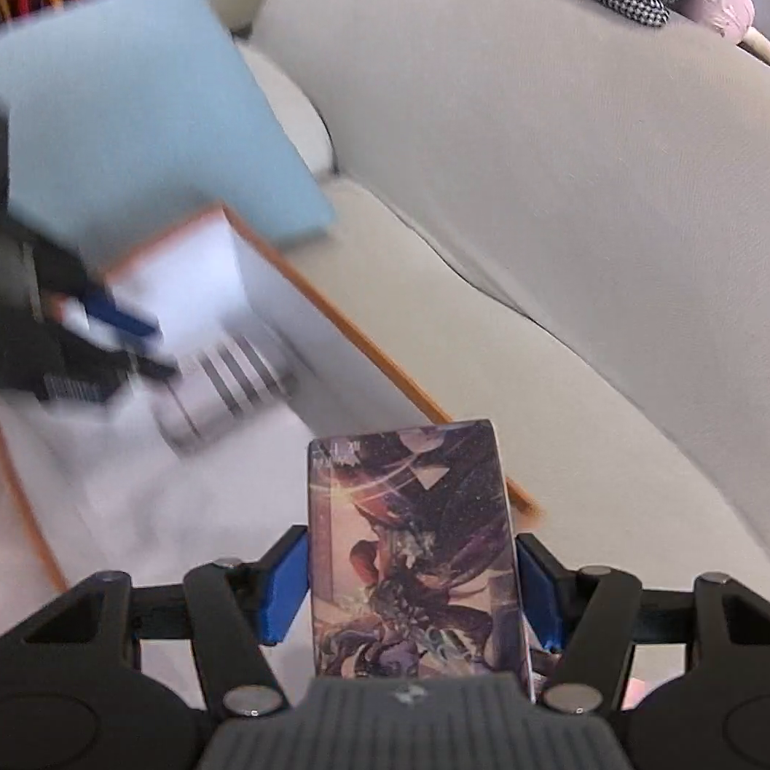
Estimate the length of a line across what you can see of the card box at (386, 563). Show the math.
Physical span ≈ 4.6 cm
Endpoints: (309, 569), (515, 555)
Span in the image = √((515 − 309)² + (569 − 555)²) = 206 px
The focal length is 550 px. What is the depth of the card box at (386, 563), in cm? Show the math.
Distance from the camera = focal length × physical span ÷ span in the image = 550 × 4.6 ÷ 206 = 12.3 cm
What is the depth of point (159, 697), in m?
0.053
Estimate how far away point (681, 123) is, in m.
0.324
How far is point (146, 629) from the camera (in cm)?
7.9
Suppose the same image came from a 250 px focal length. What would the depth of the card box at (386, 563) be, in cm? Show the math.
Distance from the camera = focal length × physical span ÷ span in the image = 250 × 4.6 ÷ 206 = 5.6 cm
